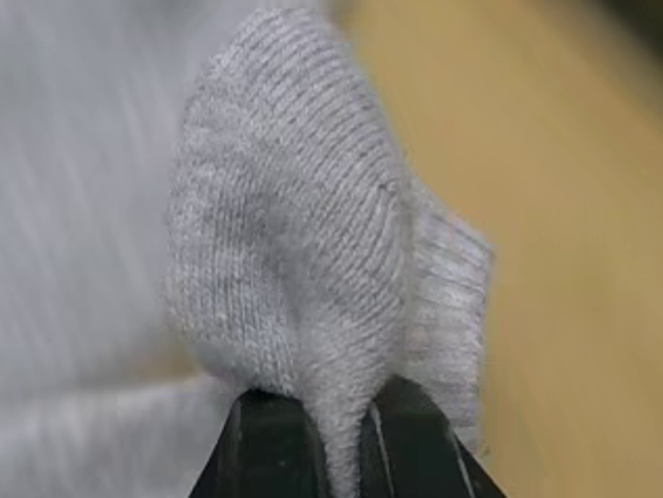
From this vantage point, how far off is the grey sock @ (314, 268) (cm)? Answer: About 8.5 cm
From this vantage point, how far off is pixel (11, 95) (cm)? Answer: About 15.4 cm
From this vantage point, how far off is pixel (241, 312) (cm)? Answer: About 8.7 cm
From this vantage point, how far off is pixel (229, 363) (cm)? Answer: About 8.7 cm
